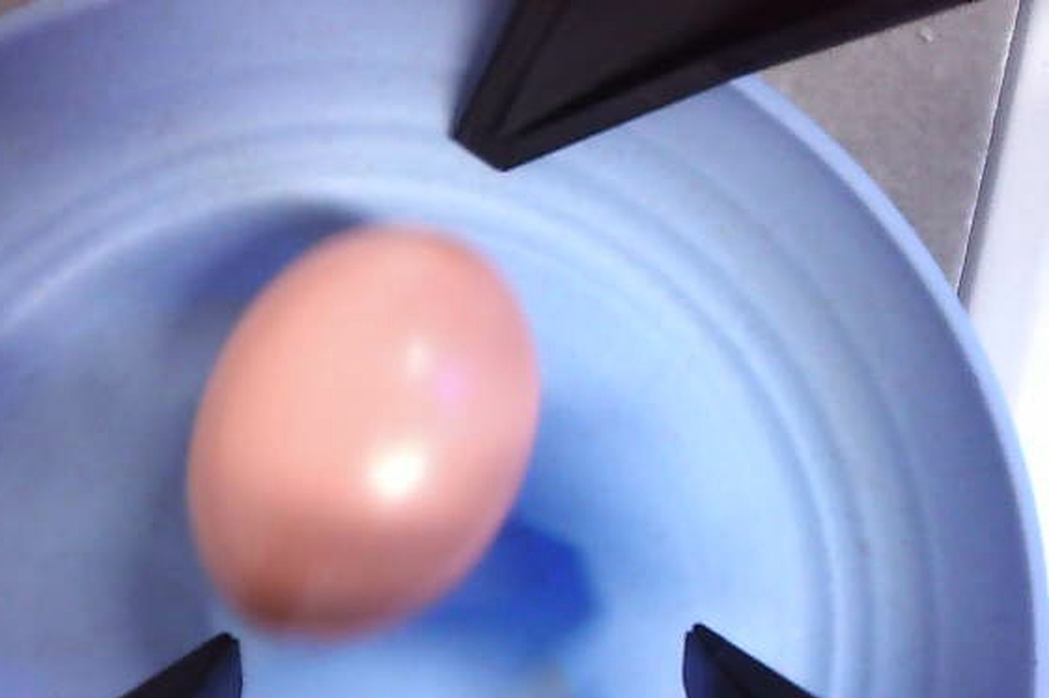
<question>Which way should the camera turn, left or right, for the blue plate at pixel (777, 461) to still be visible after whatever is at the centre of the current view has left the frame?</question>
<answer>right</answer>
<question>Would taping a card over the right half of the image leave the blue plate at pixel (777, 461) mostly uncovered?</question>
<answer>no</answer>
<question>Which side edge of the image, left or right, would the egg at pixel (366, 418) reach if pushed sideways along the longest route out?</question>
<answer>right</answer>
